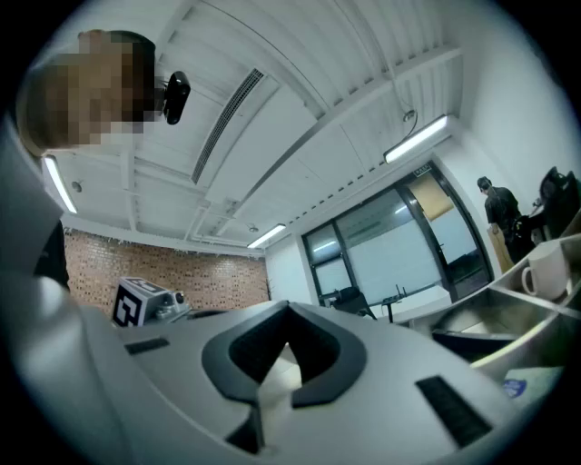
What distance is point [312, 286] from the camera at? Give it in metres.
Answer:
3.195 m
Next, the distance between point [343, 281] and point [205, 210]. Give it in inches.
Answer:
123.8 in
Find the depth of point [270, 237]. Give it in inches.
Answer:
160.5 in
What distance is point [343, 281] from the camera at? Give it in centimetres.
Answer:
282.6 cm
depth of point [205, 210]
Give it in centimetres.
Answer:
221.5 cm
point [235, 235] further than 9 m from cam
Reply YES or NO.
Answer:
NO
